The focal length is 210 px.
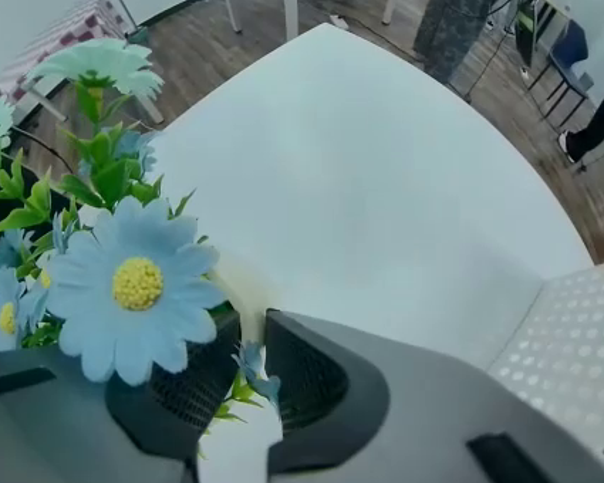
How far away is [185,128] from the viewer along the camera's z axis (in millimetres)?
204

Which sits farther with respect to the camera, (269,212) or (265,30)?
(265,30)

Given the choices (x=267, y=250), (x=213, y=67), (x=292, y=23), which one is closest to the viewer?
(x=267, y=250)

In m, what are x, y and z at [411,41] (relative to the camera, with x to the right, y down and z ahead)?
(1.007, -1.563, 1.277)

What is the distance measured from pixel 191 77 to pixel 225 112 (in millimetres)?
1515

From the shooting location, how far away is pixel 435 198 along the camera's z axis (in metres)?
0.21

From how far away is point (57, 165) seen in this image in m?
0.91

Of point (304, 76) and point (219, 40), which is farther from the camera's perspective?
point (219, 40)

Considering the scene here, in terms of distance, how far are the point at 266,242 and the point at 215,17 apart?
8.081ft

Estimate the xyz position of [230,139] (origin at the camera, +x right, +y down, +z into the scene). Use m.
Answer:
(-0.075, -0.110, 0.206)

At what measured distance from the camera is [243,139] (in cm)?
20.7

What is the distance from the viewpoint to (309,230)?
19.8 cm

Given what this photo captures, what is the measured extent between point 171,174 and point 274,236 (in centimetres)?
13.4

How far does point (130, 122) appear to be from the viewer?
3.337ft

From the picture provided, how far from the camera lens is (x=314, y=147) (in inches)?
8.33

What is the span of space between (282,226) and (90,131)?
1.90 metres

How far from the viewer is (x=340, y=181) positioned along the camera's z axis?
0.21 meters

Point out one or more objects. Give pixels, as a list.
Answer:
- big blue daisy [132,281]
